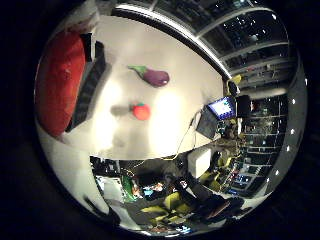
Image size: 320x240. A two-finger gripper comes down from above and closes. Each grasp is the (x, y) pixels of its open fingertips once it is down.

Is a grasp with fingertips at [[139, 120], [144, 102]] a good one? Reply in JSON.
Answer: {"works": true}

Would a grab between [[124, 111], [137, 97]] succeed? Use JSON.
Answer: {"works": false, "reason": "misses"}

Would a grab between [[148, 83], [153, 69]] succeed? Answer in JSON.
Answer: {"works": true}

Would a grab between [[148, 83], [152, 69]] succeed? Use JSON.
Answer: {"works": true}

